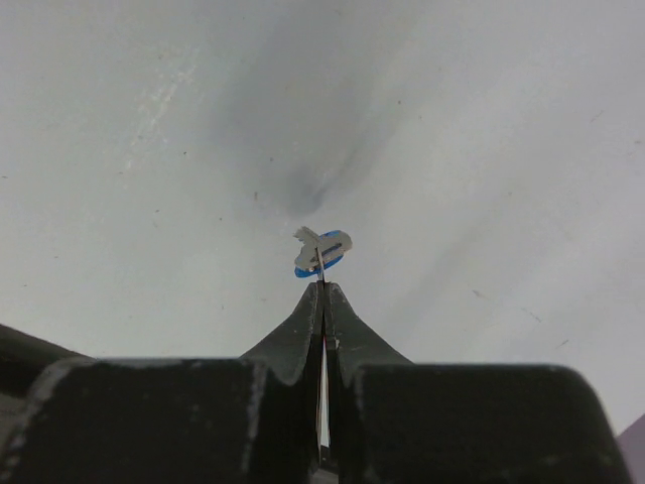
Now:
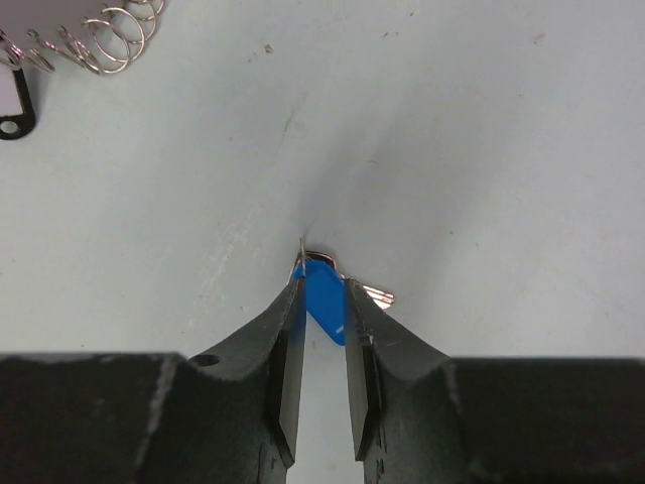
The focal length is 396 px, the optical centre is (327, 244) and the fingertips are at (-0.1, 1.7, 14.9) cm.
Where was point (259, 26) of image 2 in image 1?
out of view
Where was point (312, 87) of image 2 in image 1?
out of view
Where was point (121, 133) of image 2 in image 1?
out of view
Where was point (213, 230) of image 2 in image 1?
[153, 64]
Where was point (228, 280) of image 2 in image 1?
[171, 123]
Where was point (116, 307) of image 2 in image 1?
[42, 139]
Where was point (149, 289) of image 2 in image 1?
[80, 123]
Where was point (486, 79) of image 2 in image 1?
out of view
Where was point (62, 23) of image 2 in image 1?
out of view
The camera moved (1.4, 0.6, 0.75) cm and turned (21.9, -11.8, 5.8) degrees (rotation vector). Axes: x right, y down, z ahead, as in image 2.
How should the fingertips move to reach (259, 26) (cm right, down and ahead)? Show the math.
Same point in image 1: out of view, so can't triangulate
Depth ~ 18.8 cm
Right of the camera ~ -3.3 cm
Down from the camera ~ -10.5 cm
From the fingertips = (right, down, depth) - fingertips = (-3.3, -10.5, 18.8) - (-0.1, 1.7, 14.9) = (-3.2, -12.2, 3.9) cm
Is that point where the fingertips would close? no
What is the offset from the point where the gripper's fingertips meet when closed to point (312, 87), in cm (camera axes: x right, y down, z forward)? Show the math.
Same point in image 1: out of view, so can't triangulate
Depth ~ 19.0 cm
Right of the camera = (x - centre x) * depth / focal length = (312 - 327) * 19.0 / 396 = -0.7 cm
Down from the camera = (y - centre y) * depth / focal length = (87 - 244) * 19.0 / 396 = -7.5 cm
From the fingertips = (right, down, depth) - fingertips = (-0.7, -7.5, 19.0) - (-0.1, 1.7, 14.9) = (-0.6, -9.2, 4.1) cm
Is that point where the fingertips would close? no
